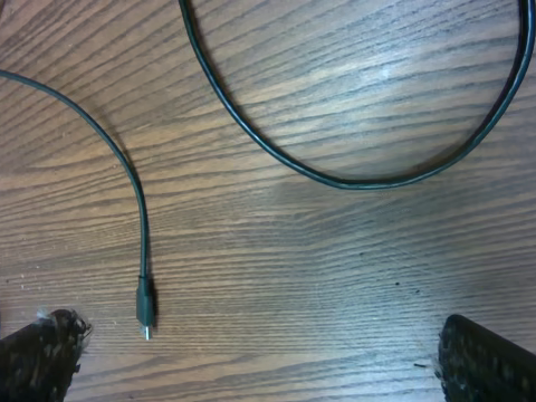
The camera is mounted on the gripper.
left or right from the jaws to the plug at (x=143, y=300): Left.
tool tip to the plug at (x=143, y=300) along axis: 130 millimetres.
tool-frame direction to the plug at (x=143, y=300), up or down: Down.
